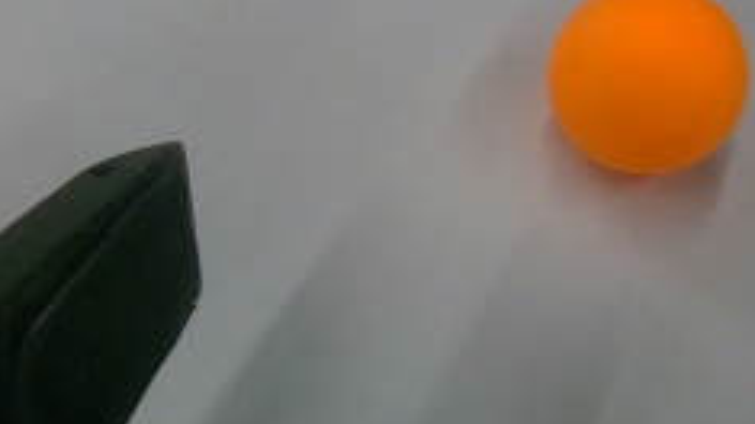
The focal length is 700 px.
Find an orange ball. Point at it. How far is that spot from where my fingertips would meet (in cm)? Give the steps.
Where the fingertips would meet: pixel (506, 171), depth ≈ 11.4 cm
Orange ball: pixel (647, 53), depth ≈ 12.8 cm
Ahead = object depth − fingertip depth = 12.8 − 11.4 = 1.4 cm
Right of the fingertips ≈ 2.7 cm
Down from the fingertips ≈ -2.1 cm
Straight-line distance = √(ahead² + right² + down²) = √(1.4² + 2.7² + (-2.1)²) = 3.7 cm
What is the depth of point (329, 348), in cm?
12.4
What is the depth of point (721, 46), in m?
0.13
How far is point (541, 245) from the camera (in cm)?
14.2
